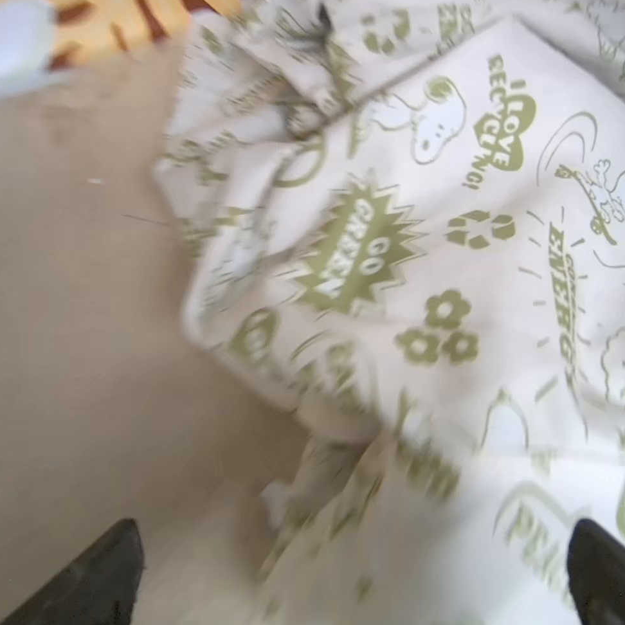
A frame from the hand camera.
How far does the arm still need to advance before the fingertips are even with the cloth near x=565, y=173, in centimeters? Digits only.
14.6
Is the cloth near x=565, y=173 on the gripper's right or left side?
right
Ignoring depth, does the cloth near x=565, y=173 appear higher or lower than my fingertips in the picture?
higher
